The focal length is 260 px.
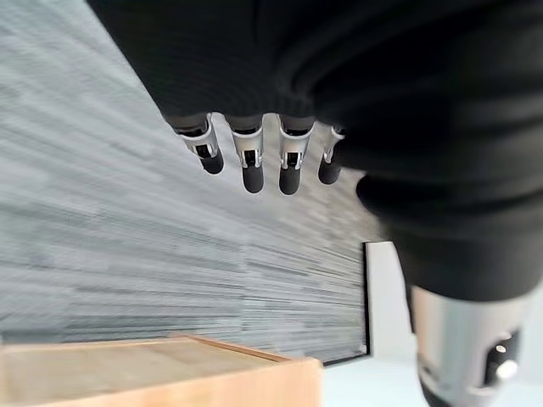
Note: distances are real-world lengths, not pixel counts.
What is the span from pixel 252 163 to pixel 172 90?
9.6 cm

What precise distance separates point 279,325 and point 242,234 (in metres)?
0.376

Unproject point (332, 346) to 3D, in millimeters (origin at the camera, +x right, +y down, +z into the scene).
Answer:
(257, 593, 1244)

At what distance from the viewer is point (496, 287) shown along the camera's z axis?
64mm

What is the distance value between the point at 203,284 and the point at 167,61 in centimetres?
72.0

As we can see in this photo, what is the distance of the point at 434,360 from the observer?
82 millimetres

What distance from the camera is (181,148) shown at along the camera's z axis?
0.697m

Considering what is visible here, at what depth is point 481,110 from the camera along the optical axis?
0.046m

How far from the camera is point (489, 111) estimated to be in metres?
0.046

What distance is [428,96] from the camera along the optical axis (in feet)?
0.157

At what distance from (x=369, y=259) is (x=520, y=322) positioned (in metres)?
1.483

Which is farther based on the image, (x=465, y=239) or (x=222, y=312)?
(x=222, y=312)

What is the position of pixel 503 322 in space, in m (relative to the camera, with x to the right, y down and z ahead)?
(0.056, 0.026, 0.066)

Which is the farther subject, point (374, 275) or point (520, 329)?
point (374, 275)

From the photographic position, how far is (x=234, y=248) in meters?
0.825

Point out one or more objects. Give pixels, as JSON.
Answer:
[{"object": "black ribbed cover", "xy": [355, 60]}]

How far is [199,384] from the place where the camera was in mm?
250
